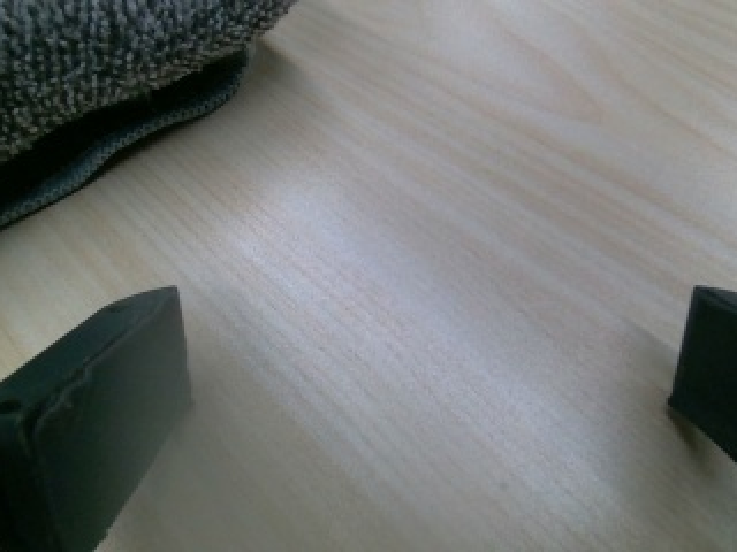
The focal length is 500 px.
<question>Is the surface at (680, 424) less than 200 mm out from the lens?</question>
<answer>Yes</answer>
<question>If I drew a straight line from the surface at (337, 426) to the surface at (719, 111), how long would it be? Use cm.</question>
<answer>12.5 cm</answer>
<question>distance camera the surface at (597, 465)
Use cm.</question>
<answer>9.0 cm</answer>
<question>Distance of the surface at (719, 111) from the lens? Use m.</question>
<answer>0.126 m</answer>
